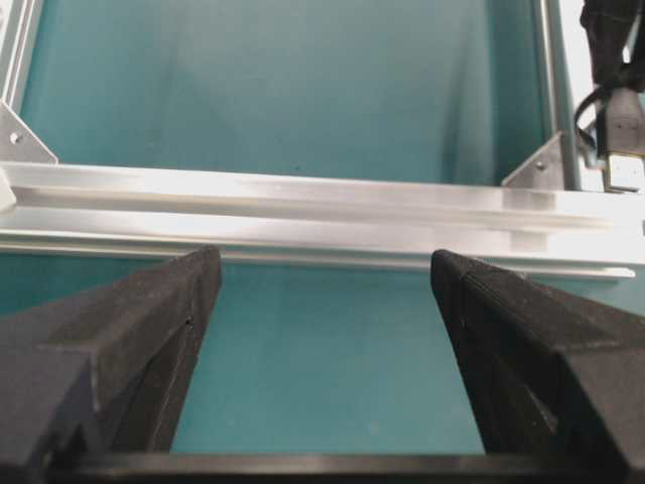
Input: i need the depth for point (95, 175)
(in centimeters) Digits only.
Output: 25
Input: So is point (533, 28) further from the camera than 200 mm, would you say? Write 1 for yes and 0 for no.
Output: 1
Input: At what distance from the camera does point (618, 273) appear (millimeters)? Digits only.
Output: 278
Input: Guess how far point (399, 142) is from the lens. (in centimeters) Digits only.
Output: 30
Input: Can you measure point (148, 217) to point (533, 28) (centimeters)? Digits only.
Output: 21
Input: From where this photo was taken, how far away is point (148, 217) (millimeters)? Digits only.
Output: 252
